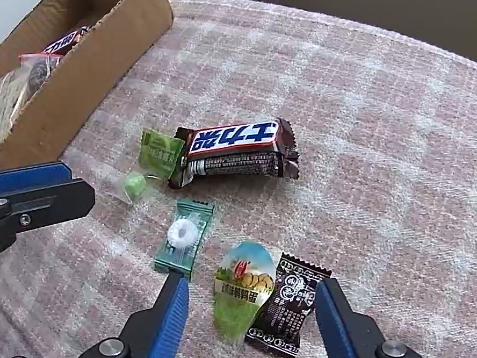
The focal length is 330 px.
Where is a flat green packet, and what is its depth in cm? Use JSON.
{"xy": [160, 152], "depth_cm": 21.0}
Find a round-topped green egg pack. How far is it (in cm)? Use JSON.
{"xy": [243, 294], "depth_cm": 15.6}
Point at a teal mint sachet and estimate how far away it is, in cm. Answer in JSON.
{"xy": [184, 241], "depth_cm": 19.1}
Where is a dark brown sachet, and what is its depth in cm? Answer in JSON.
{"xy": [286, 313], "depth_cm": 16.0}
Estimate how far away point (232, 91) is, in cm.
23.1
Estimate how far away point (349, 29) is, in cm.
23.2
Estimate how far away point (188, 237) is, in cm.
19.2
